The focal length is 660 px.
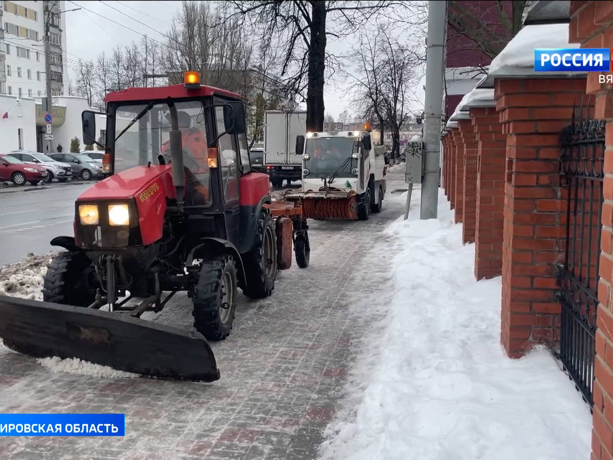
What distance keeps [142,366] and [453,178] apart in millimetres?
12201

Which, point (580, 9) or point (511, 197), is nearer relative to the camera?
point (580, 9)

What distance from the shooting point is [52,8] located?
29.1 meters

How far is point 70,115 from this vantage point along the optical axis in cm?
5726

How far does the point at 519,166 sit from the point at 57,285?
4.14m

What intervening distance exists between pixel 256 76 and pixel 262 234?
19.7 m

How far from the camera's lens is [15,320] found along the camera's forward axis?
5598 millimetres

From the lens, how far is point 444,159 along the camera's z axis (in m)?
24.5

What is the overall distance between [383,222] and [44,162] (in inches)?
949

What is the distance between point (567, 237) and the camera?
460 centimetres

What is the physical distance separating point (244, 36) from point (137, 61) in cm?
901

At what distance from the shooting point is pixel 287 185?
30686 mm

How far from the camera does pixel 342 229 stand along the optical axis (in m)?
15.5

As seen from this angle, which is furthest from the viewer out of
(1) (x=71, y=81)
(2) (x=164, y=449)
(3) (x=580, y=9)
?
(1) (x=71, y=81)

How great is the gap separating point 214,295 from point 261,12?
644 inches

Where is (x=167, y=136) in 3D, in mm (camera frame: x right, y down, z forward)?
(-1478, -990, 6953)

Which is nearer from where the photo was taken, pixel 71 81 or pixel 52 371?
pixel 52 371

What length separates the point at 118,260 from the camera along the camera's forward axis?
5800 mm

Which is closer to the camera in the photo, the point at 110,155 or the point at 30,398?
the point at 30,398

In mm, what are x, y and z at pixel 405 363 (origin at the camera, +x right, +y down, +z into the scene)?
(748, 1012, 5056)

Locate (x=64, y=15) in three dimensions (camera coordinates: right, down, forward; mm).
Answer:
(-4301, -3820, 11525)

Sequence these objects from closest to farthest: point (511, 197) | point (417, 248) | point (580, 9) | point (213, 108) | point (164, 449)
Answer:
1. point (580, 9)
2. point (164, 449)
3. point (511, 197)
4. point (213, 108)
5. point (417, 248)

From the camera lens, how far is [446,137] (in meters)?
19.6
